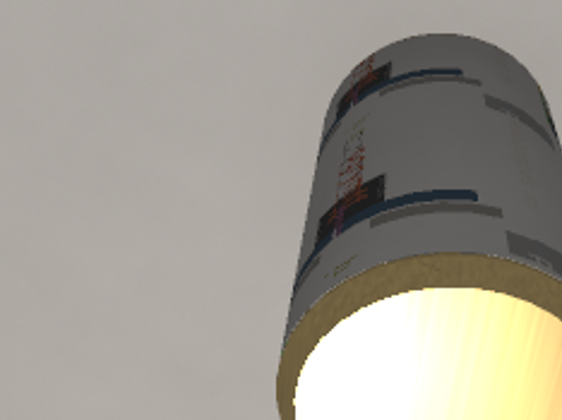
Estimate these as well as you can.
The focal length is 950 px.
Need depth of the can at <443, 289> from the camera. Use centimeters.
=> 16.1 cm
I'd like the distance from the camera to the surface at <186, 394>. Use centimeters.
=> 33.9 cm
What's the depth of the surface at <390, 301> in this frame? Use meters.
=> 0.163 m
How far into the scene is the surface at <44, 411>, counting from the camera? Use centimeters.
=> 35.1 cm
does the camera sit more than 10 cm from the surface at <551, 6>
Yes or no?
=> Yes
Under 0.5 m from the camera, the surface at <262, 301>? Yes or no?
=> Yes
